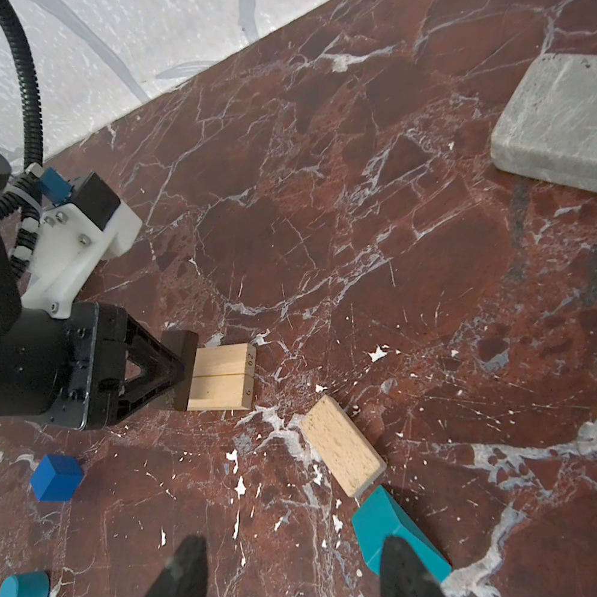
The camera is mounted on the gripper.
Q: Report fingertip-to-blue cube near x=56, y=478 range.
A: 37.5 cm.
